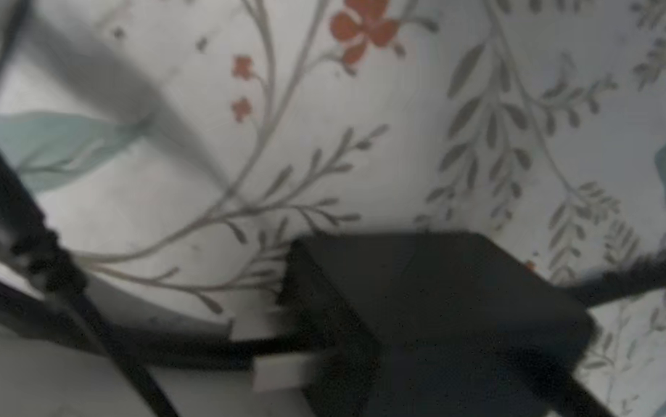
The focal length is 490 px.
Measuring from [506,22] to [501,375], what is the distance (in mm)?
63

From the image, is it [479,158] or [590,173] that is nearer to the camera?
[479,158]

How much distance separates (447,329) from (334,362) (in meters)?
0.020

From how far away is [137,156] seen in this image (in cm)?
8.0

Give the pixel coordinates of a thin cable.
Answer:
(152, 399)

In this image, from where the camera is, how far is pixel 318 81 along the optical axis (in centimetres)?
9.1

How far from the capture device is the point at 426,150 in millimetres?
111

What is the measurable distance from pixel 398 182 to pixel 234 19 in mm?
49

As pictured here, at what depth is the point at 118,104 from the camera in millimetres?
75

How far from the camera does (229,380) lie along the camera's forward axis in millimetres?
102

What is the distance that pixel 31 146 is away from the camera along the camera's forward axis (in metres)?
0.071

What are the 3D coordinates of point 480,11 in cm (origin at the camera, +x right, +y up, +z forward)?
(2.6, 3.4, 10.2)

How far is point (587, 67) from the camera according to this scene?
0.122 m

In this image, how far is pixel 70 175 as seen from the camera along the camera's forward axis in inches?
2.97

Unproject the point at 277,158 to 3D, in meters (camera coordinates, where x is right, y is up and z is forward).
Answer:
(-0.012, 0.009, 0.094)

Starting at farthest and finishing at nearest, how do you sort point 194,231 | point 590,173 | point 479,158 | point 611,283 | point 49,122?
point 611,283 → point 590,173 → point 479,158 → point 194,231 → point 49,122

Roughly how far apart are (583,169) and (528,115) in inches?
1.07

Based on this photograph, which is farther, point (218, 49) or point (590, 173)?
point (590, 173)
